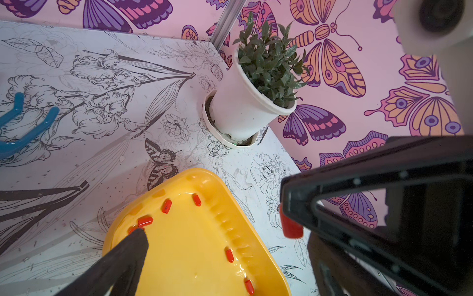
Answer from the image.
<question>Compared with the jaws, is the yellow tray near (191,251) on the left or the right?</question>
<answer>Left.</answer>
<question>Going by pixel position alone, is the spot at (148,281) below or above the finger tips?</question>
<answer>Below.</answer>
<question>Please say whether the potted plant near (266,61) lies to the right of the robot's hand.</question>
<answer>Yes.</answer>
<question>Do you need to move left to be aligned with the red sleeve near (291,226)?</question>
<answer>No.</answer>
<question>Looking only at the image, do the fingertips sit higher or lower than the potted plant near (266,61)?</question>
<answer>Lower.</answer>
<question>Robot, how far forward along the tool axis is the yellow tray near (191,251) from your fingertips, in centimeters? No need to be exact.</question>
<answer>9 cm.</answer>
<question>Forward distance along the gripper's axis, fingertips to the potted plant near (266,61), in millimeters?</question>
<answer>266 mm.</answer>
